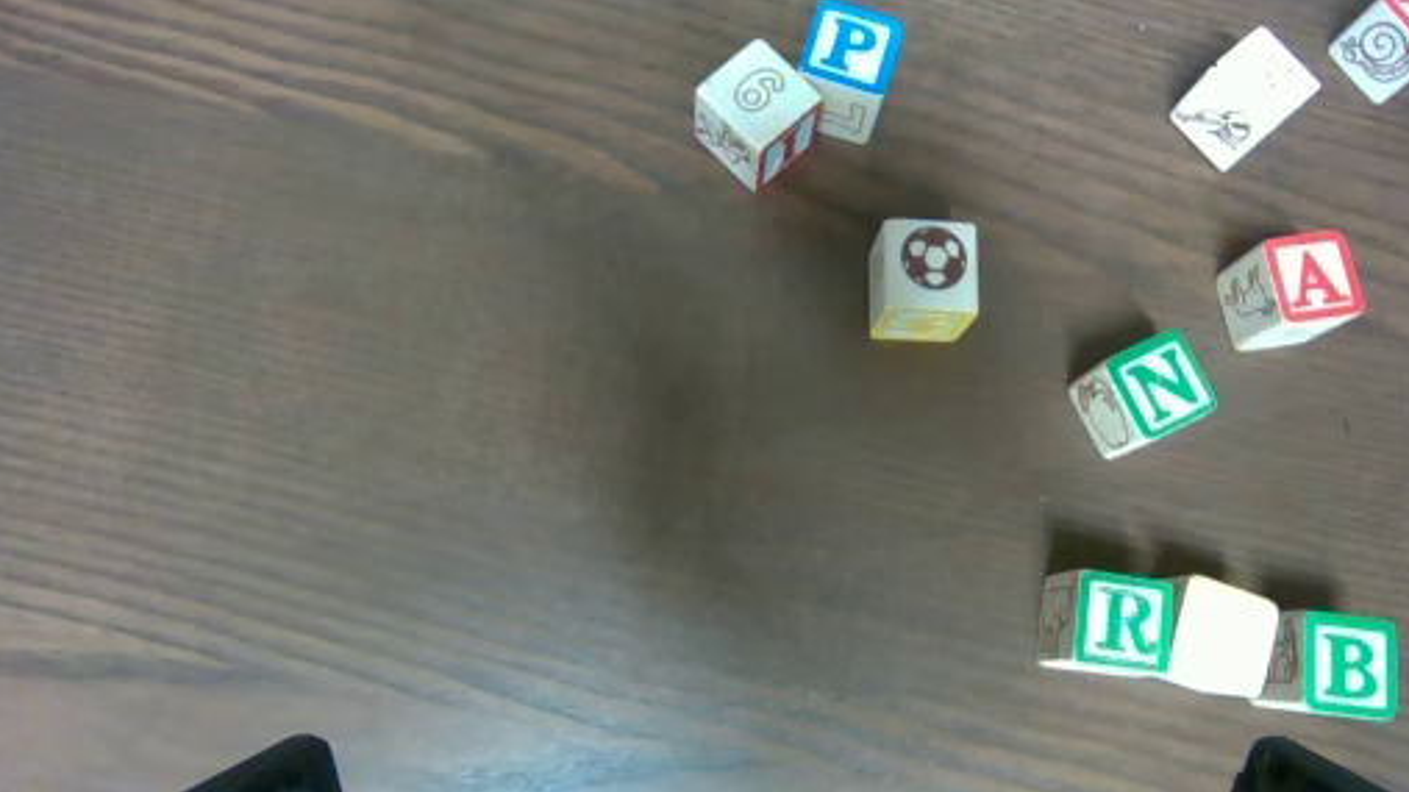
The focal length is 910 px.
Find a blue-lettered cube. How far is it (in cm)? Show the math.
Location: (857, 37)
Edge pixels: (801, 58), (887, 83)
Size in the image = sqrt((887 - 801)^2 + (83 - 58)^2) = 90 px
Physical size ≈ 2.9 cm
Distance from the camera = focal length * physical size / size in the image = 910 * 2.9 / 90 = 29.3 cm
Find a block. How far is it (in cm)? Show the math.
Location: (1251, 93)
Edge pixels: (1214, 68), (1271, 129)
Size in the image = sqrt((1271 - 1214)^2 + (129 - 68)^2) = 83 px
Physical size ≈ 2.9 cm
Distance from the camera = focal length * physical size / size in the image = 910 * 2.9 / 83 = 31.8 cm
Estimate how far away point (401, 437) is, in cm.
29.0
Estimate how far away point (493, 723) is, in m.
0.276
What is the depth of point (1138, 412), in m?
0.281
